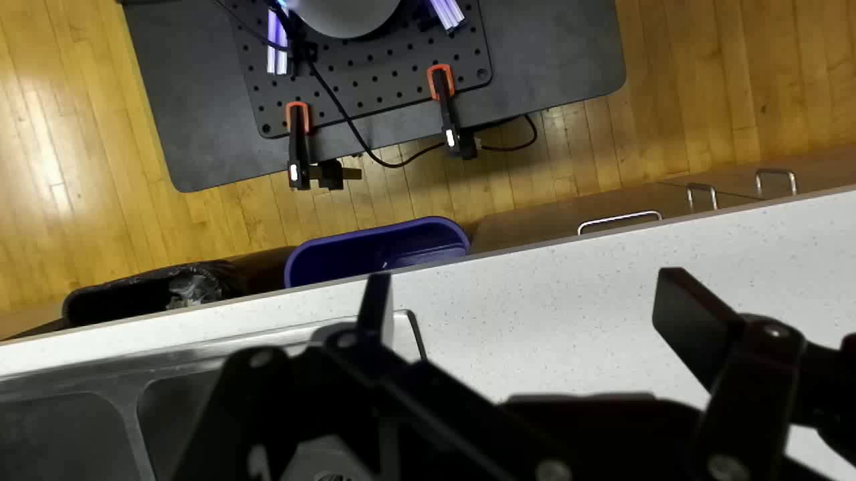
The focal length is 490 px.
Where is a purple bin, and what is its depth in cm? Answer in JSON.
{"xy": [341, 260], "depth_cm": 109.3}
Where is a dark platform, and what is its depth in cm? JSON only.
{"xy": [568, 73], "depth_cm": 56.8}
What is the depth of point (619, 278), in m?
0.523
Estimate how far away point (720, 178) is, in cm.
99.5
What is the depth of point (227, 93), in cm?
63.0
